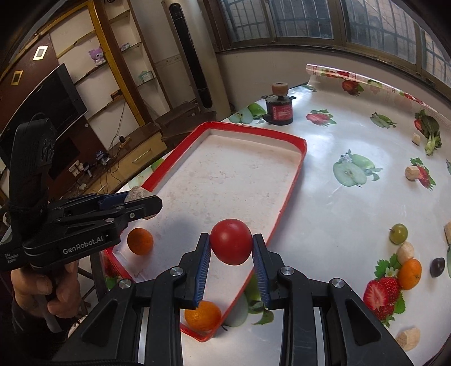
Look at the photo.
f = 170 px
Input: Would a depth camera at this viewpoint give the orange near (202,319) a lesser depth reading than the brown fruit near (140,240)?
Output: Yes
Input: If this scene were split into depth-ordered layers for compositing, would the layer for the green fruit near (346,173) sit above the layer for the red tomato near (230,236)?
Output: No
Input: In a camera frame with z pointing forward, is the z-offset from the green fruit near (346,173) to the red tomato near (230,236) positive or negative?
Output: Negative
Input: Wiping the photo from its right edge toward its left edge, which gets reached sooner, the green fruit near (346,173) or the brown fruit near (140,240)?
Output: The green fruit
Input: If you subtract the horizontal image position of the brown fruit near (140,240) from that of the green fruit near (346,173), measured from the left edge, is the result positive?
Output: Yes
